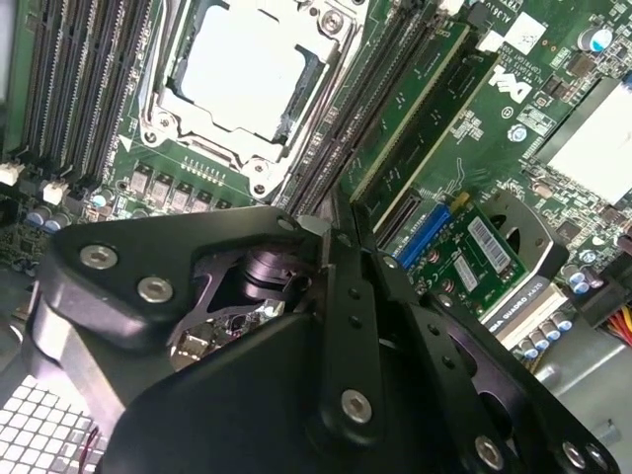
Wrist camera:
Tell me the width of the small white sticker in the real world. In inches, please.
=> The small white sticker is approximately 0.5 inches in width.
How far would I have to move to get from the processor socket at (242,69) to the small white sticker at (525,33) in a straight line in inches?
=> The real-world distance between the processor socket and the small white sticker is approximately 4.6 inches.
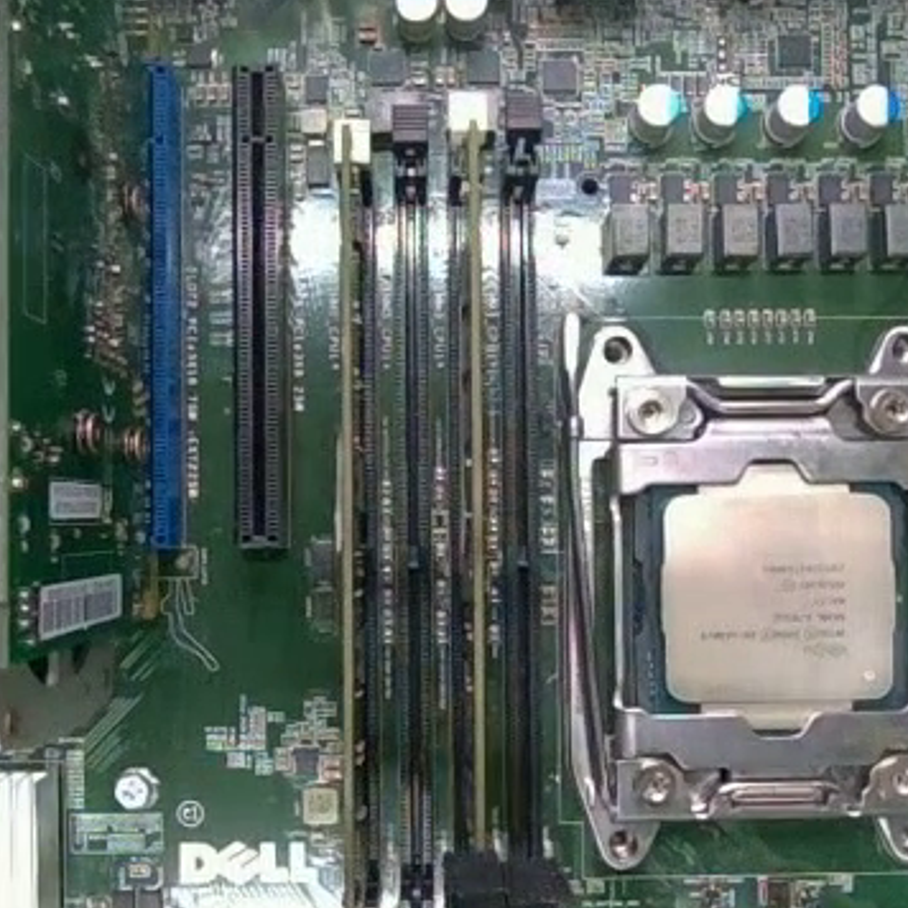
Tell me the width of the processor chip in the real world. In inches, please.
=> The processor chip is approximately 1.7 inches in width.
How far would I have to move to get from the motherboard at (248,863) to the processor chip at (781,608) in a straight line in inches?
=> The real-world distance between the motherboard and the processor chip is approximately 4.4 inches.
